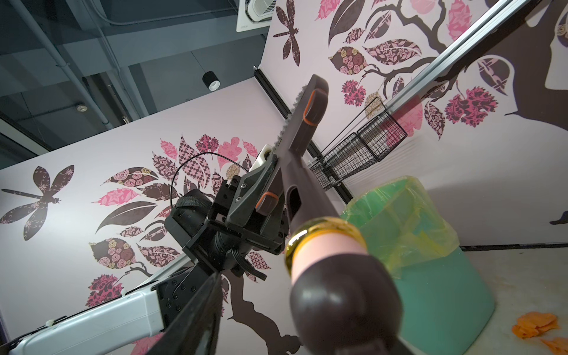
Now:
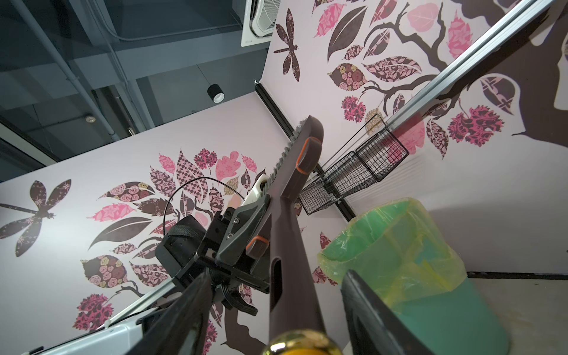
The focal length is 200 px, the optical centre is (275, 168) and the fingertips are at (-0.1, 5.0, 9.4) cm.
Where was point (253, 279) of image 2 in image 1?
[263, 239]
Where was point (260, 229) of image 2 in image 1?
[269, 186]
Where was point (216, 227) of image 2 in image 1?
[223, 193]
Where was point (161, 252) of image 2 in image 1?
[171, 224]
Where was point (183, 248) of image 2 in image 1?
[192, 219]
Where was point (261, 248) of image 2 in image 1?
[271, 203]
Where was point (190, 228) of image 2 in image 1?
[197, 198]
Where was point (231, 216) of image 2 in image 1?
[238, 183]
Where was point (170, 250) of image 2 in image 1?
[179, 221]
